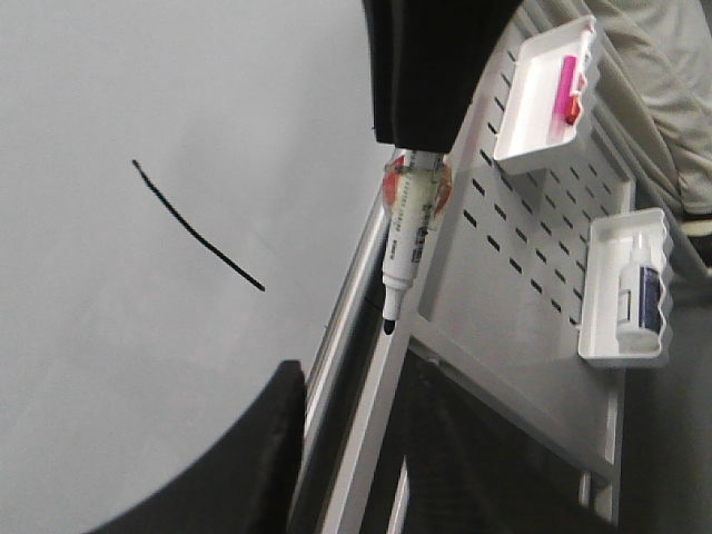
Question: Tell me the depth offset from the spot at pixel (465, 472) to the spot at pixel (680, 67). A rough figure will do.
Answer: ~0.89 m

Question: The spot at pixel (522, 325) nearer to the lens than the spot at pixel (224, 439)?
Answer: no

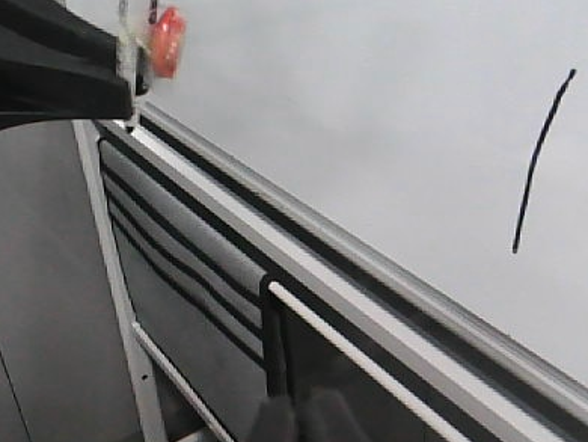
Question: Tell me the depth offset from the spot at pixel (585, 73) to the spot at pixel (245, 427). A rough figure will do.
Answer: ~0.52 m

Question: The spot at pixel (367, 216) nearer to the lens than the spot at pixel (297, 290)?
Answer: yes

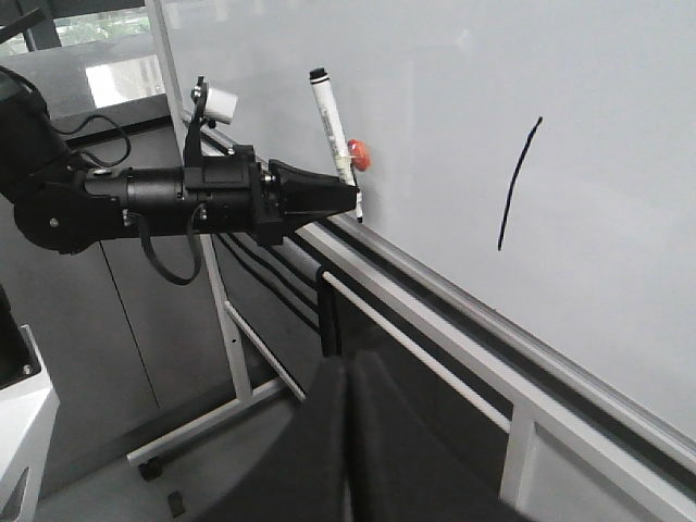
Question: Tell me the depth offset from the spot at pixel (542, 157) to the spot at pixel (175, 301). A rough figure will do.
Answer: ~0.79 m

Question: The spot at pixel (586, 100) nearer to the lens than the spot at pixel (275, 209)?
Answer: yes

